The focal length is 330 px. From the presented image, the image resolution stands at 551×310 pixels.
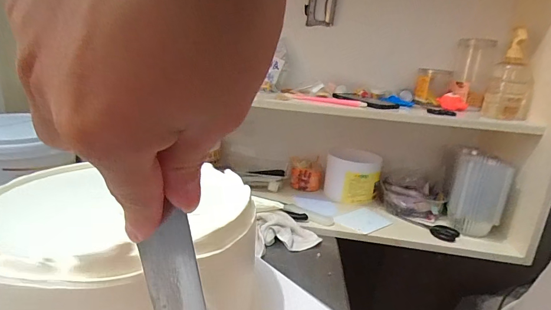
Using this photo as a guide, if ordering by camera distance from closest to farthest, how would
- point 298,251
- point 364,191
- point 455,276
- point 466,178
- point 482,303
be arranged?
point 298,251, point 466,178, point 364,191, point 482,303, point 455,276

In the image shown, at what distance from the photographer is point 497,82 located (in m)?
0.787

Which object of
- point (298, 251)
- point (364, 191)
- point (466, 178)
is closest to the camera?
point (298, 251)

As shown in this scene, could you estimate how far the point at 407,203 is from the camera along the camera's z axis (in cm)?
84.5

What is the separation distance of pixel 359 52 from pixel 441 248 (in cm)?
54.2

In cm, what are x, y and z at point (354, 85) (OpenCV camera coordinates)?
(21.5, -18.9, 89.7)

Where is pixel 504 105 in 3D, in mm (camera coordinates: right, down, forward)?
(504, -110, 728)

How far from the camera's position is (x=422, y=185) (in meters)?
0.928

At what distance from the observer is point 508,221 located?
0.715 m

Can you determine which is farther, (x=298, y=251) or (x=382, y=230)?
(x=382, y=230)

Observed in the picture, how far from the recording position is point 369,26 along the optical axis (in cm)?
87.1

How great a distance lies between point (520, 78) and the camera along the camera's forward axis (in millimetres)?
709

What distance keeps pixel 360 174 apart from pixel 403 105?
7.87 inches

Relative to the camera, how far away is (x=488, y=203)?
0.719m

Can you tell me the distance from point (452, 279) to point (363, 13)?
880 millimetres

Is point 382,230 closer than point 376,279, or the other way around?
point 382,230

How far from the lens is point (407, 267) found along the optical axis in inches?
42.75

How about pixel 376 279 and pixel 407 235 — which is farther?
pixel 376 279

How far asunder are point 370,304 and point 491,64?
2.744 feet

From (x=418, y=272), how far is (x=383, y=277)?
114mm

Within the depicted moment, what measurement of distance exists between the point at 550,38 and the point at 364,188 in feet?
1.626

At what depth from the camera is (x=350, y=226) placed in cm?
74.9

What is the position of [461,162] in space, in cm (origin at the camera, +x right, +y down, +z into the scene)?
(41.3, 1.6, 73.5)
